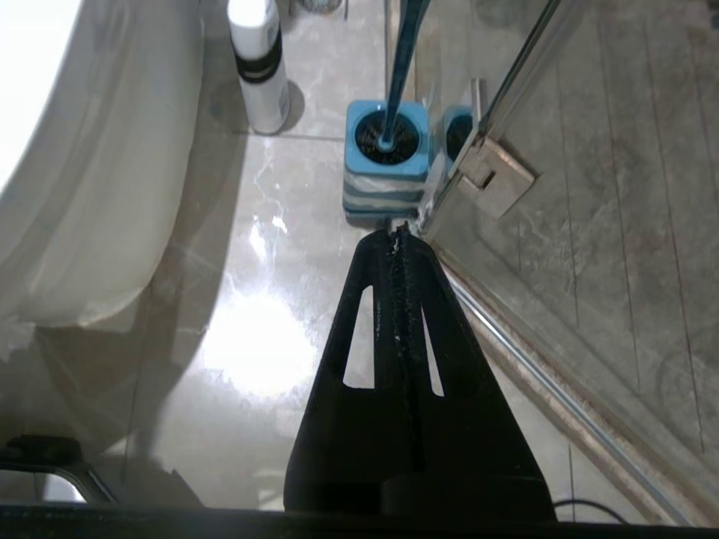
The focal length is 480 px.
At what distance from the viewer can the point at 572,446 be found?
60.9cm

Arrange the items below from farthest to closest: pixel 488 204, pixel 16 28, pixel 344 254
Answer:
pixel 344 254 > pixel 488 204 > pixel 16 28

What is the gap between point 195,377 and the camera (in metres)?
0.621

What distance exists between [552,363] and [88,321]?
60.5cm

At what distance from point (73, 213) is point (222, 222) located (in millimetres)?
296

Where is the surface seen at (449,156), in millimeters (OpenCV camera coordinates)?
(93, -118, 501)

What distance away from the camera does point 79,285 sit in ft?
1.569

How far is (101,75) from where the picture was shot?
0.341 m

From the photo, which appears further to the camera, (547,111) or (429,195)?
(429,195)

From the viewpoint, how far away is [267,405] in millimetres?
615

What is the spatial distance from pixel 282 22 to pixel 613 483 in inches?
31.39

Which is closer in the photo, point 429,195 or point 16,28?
point 16,28

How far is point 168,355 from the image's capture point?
0.626 m

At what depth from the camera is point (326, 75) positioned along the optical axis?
734mm

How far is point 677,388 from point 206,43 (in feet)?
2.747

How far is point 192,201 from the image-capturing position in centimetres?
67.8

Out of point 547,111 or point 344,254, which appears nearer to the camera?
point 547,111

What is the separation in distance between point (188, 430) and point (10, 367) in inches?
10.04

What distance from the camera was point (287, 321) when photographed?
0.641 metres

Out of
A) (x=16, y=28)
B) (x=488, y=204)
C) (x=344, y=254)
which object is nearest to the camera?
(x=16, y=28)

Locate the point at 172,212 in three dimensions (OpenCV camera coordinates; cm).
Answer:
(-26.1, -8.0, 66.2)

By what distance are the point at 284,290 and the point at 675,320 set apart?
0.519 m

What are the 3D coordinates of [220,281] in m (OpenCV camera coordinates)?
(-0.190, 0.015, 0.651)
